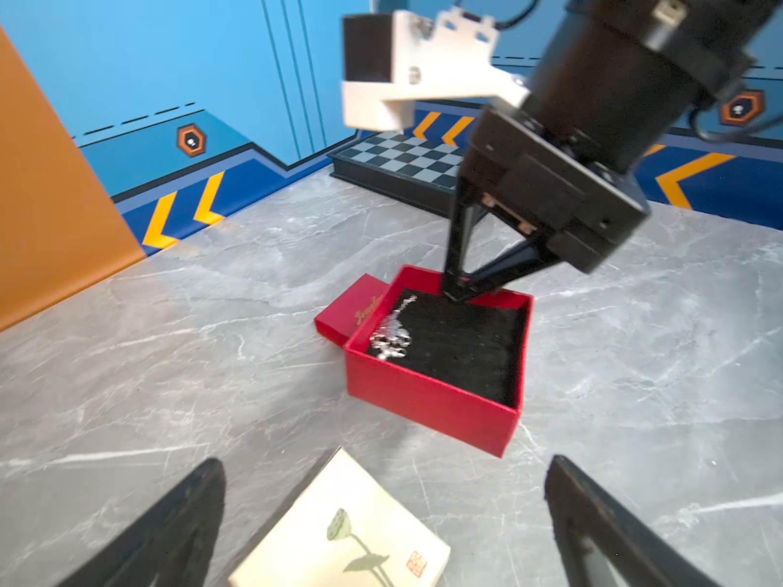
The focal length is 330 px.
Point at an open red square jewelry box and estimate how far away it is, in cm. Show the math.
Position in the image: (435, 406)
Edge pixels: (368, 315), (524, 381)
Size in the image = sqrt((524 - 368)^2 + (381 - 315)^2) = 169 px
Real size: about 8.4 cm
Depth = focal length * real size / size in the image = 330 * 8.4 / 169 = 16.4 cm
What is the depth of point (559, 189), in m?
0.112
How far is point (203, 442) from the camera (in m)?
0.276
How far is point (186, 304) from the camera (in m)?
0.402
